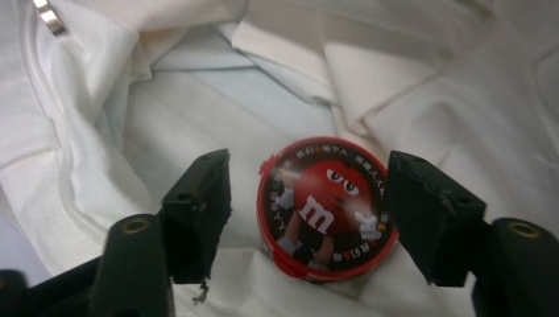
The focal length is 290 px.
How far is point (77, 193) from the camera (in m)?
0.13
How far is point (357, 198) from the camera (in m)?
0.13
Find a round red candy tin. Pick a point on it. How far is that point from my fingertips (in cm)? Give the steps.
Where the fingertips would meet: at (301, 175), depth ≈ 11.2 cm
Round red candy tin: at (328, 231), depth ≈ 12.0 cm
Forward = object depth − fingertip depth = 12.0 − 11.2 = 0.8 cm
Right of the fingertips ≈ 1.2 cm
Down from the fingertips ≈ 2.4 cm
Distance = √(forward² + right² + down²) = √(0.8² + 1.2² + 2.4²) = 2.8 cm
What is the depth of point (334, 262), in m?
0.12
